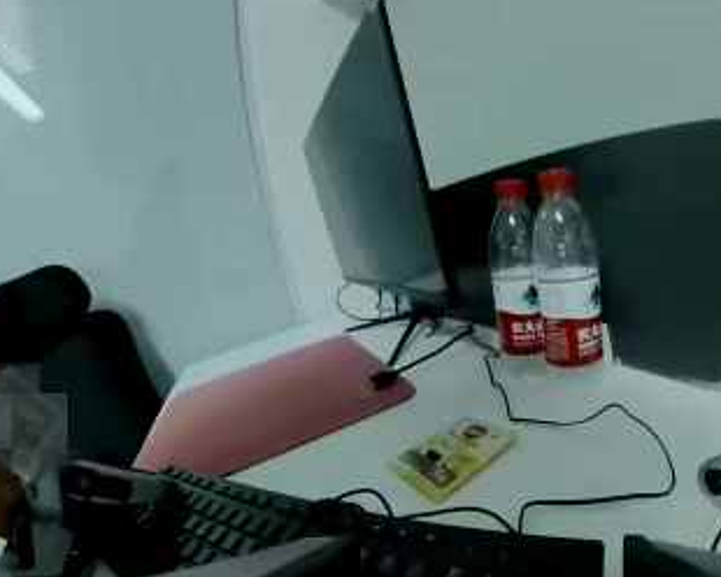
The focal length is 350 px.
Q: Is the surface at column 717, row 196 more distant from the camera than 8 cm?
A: Yes.
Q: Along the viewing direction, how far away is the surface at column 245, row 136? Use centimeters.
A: 105.5 cm.
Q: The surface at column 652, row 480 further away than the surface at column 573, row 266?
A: No.
